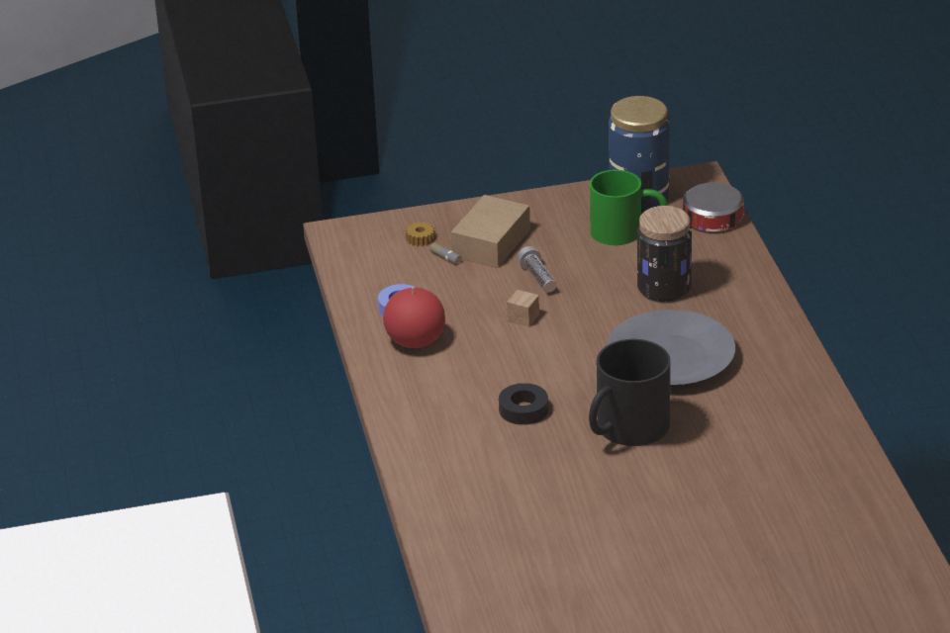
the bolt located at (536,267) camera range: 3.51 metres
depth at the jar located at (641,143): 3.59 metres
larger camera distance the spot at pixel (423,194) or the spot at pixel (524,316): The spot at pixel (423,194)
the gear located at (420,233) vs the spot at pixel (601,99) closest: The gear located at (420,233)
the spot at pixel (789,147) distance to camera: 5.51 metres
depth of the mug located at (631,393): 3.17 metres
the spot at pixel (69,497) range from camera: 4.63 metres
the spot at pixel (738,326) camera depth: 3.42 metres
